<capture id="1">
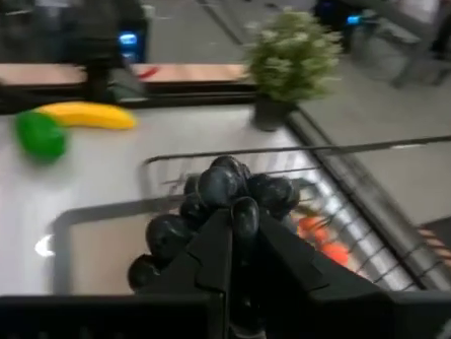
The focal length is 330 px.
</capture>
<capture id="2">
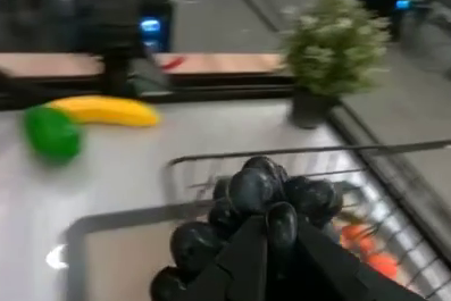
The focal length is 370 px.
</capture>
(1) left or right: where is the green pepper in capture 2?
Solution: left
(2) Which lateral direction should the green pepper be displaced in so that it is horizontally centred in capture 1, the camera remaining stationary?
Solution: right
